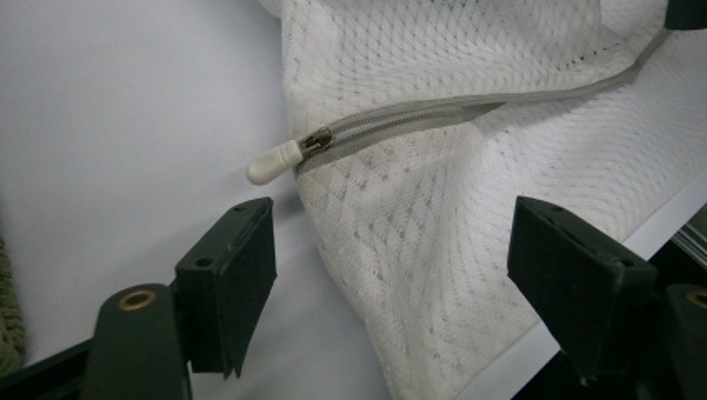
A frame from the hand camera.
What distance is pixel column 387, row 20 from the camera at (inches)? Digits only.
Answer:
6.5
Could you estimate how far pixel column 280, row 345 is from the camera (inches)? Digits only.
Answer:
4.2
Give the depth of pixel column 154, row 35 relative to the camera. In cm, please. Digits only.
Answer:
17.1
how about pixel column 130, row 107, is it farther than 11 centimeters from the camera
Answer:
yes
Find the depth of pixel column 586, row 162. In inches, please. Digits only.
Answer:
6.6
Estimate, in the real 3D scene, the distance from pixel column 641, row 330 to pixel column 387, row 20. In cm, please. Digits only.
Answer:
15.0
